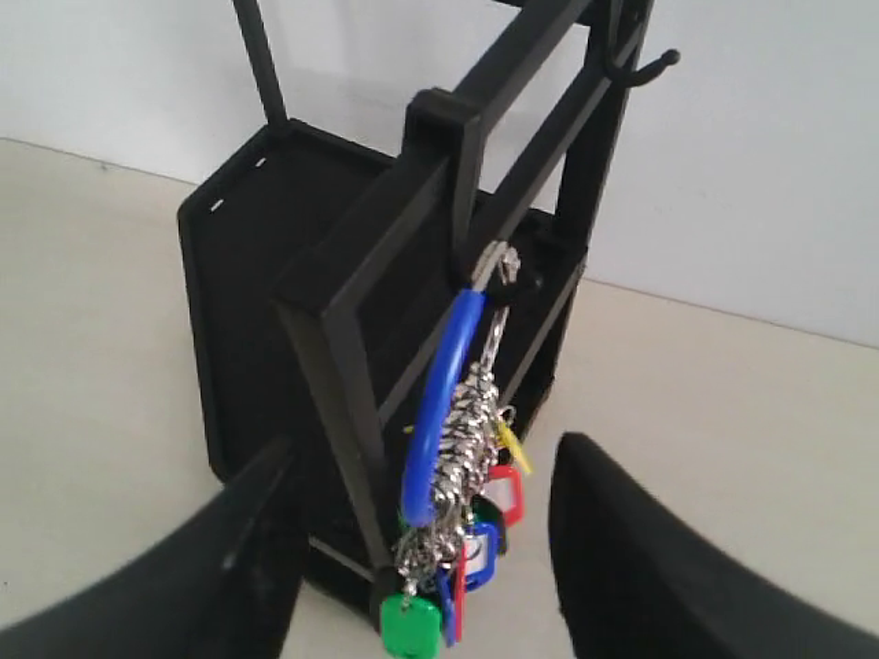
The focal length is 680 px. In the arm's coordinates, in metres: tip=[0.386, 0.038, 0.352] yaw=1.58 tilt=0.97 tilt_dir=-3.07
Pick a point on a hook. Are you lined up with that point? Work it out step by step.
Hook: at (464, 234)
Spot straight below the gripper: (461, 631)
Gap right in the picture ≈ 0.006 m
Gap up in the picture ≈ 0.075 m
Picture right, in the arm's axes = (cos(yaw), sin(yaw)) = (cos(1.58), sin(1.58)) = (-0.009, 1.000)
Picture up, in the arm's axes = (-sin(yaw), cos(yaw)) = (-1.000, -0.009)
Move = gap right × picture right + gap up × picture up = 0.006 × (-0.009, 1.000) + 0.075 × (-1.000, -0.009) = (-0.075, 0.005) m
Goal = tip + move = (0.386, 0.038) + (-0.075, 0.005) = (0.311, 0.043) m
Distance to move = √((-0.075)² + 0.005²) = 0.075 m
Lined up (within 0.02 m)? 0.075 ≥ 0.02, so no
